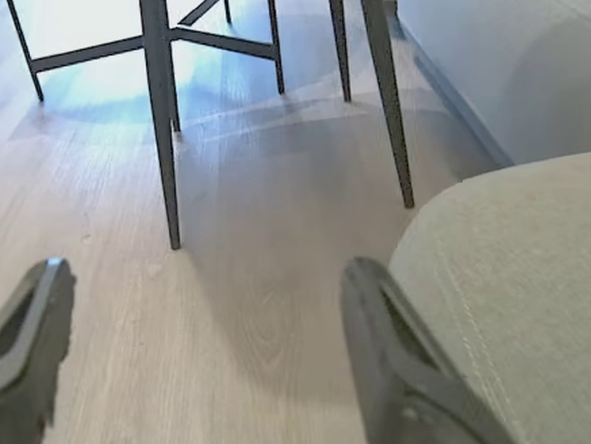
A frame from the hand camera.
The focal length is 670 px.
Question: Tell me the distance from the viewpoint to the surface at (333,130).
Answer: 1.32 m

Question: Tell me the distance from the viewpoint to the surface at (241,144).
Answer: 1.33 m

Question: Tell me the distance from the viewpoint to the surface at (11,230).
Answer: 1.18 m

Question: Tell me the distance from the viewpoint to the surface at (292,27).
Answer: 1.89 m

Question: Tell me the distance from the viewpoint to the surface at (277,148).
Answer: 1.30 m

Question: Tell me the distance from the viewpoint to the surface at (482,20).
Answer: 1.01 m

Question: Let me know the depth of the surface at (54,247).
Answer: 1.12 m

